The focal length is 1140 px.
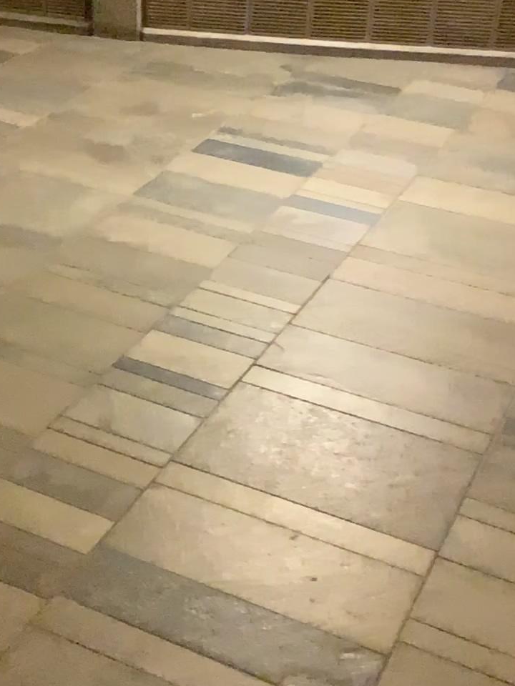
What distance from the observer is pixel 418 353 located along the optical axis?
9.52 feet

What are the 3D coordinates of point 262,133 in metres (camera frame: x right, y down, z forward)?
(0.02, -0.75, 4.08)

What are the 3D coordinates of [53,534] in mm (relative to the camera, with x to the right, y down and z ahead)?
(-409, 385, 2274)

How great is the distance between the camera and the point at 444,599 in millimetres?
2185

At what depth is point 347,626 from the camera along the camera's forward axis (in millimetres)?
2111

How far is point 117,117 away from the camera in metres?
4.13

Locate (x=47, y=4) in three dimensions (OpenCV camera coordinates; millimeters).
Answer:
(-914, -1477, 4891)

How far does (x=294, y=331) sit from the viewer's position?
9.71ft

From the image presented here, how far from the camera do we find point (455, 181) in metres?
3.81

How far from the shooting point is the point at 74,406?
2.64 m

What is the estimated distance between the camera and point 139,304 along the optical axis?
3035mm

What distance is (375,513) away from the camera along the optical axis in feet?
7.82
